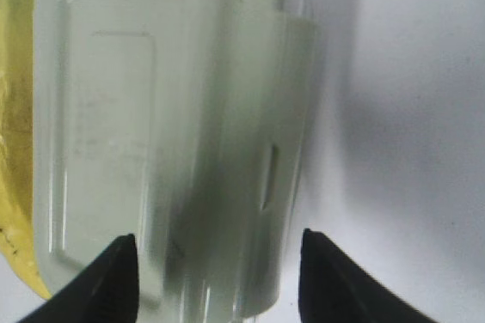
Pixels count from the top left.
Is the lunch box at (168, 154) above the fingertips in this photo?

yes

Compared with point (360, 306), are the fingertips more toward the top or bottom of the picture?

top

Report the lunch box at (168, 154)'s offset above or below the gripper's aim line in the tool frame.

up: 1.0 inches

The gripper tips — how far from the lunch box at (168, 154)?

1.4 inches

